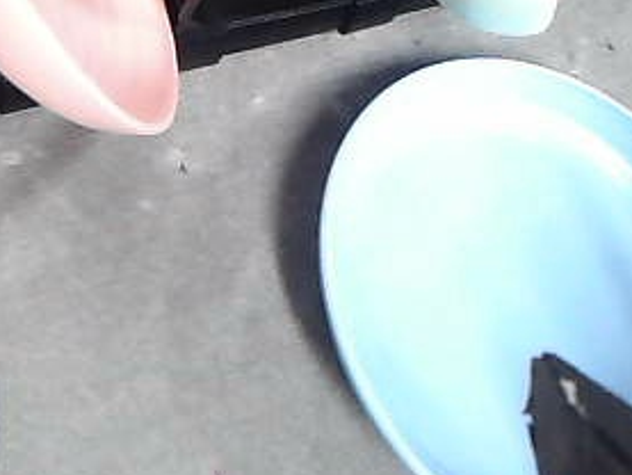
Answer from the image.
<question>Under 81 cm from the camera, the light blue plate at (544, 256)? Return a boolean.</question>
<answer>True</answer>
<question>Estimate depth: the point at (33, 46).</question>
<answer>Approximately 23.1 cm</answer>
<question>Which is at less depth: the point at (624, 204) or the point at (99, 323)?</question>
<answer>The point at (99, 323)</answer>
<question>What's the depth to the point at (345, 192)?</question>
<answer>Approximately 40.7 cm</answer>
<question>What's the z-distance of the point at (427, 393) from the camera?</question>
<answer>Approximately 40.9 cm</answer>
